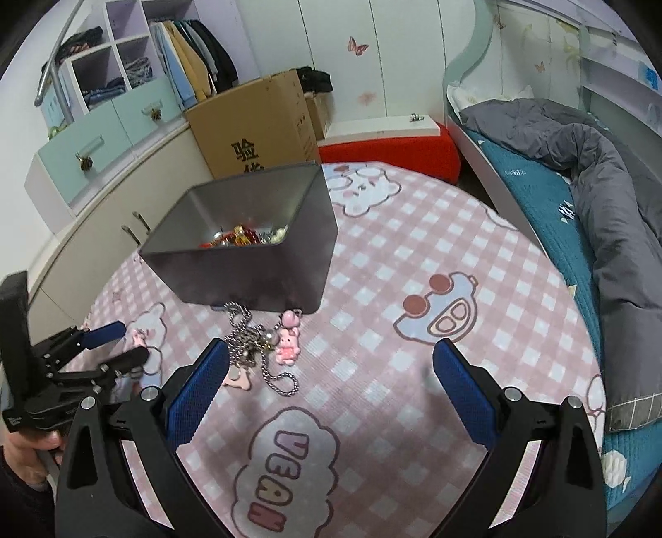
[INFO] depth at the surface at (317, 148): 1.19 m
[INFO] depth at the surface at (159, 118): 0.78 m
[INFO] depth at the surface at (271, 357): 0.16 m
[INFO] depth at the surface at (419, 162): 1.24 m
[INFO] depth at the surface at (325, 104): 1.35 m
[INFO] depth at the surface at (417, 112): 1.32 m
